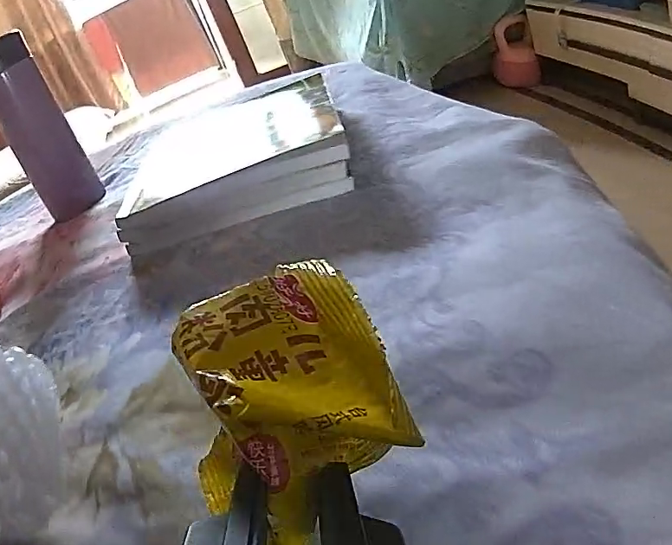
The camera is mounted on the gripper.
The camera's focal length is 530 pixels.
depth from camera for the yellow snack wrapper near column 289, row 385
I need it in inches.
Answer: 4.1 inches.
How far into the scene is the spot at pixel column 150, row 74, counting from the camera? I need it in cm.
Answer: 336.9 centimeters.
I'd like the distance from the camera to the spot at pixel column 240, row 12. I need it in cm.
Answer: 232.7 centimeters.
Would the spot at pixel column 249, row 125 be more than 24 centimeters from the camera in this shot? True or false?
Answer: True.
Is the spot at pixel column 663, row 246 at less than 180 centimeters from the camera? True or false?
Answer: True.
